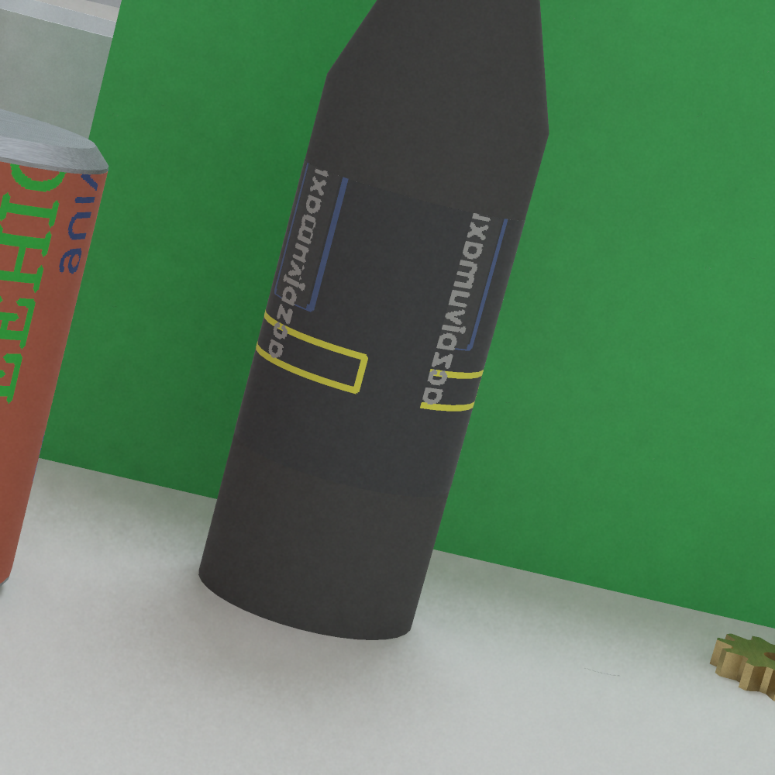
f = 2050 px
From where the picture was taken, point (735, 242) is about 637 mm away.
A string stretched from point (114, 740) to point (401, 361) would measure 137 mm.
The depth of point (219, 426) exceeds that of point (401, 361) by 115 mm.
